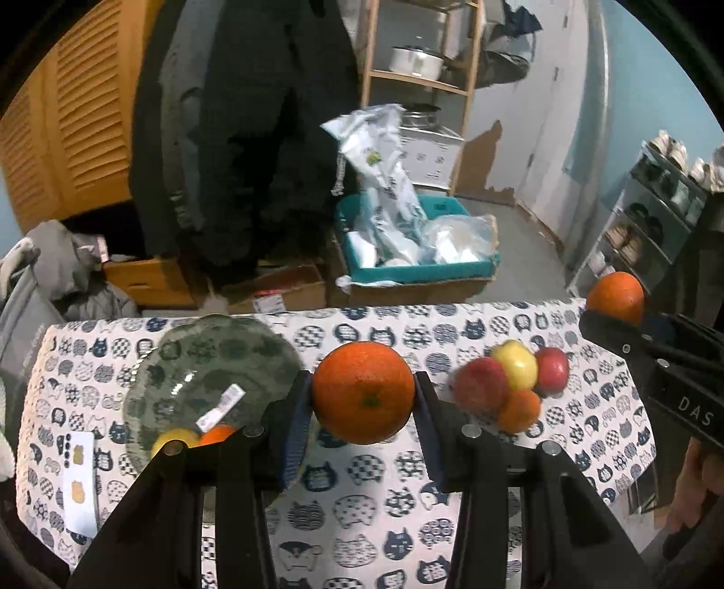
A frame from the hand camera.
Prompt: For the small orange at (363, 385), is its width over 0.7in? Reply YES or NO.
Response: YES

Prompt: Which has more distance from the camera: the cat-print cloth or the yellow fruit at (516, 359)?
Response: Of the yellow fruit at (516, 359) and the cat-print cloth, the one farther from the camera is the yellow fruit.

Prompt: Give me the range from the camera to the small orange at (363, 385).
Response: The distance from the camera to the small orange at (363, 385) is 3.9in.

